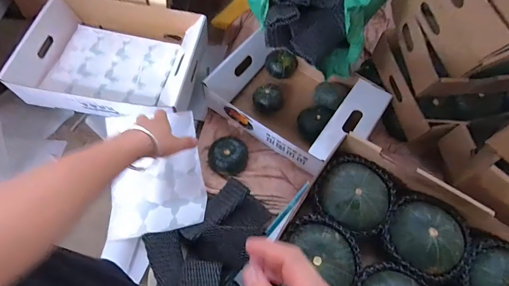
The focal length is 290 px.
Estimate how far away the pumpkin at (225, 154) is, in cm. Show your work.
Opposite edges: (227, 136), (227, 177)
Physical span ~ 9.4 cm
Span in the image = 177 - 136 = 41 px
Depth = focal length * physical span / span in the image = 290 * 9.4 / 41 = 66.5 cm
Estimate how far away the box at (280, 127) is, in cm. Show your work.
Opposite edges: (230, 54), (363, 138)
Physical span ~ 39.4 cm
Span in the image = sqrt((363 - 230)**2 + (138 - 54)**2) = 157 px
Depth = focal length * physical span / span in the image = 290 * 39.4 / 157 = 72.8 cm
